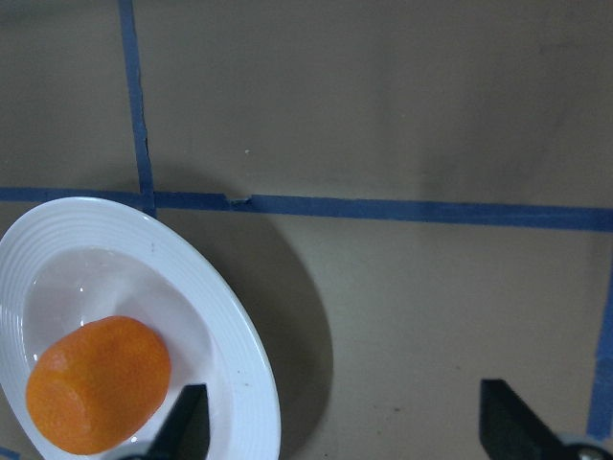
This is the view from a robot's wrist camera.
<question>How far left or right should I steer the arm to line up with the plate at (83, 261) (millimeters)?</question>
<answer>Just about 149 millimeters to the left.</answer>
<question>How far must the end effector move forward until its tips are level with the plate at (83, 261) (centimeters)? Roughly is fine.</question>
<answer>Estimated 11 centimeters.</answer>
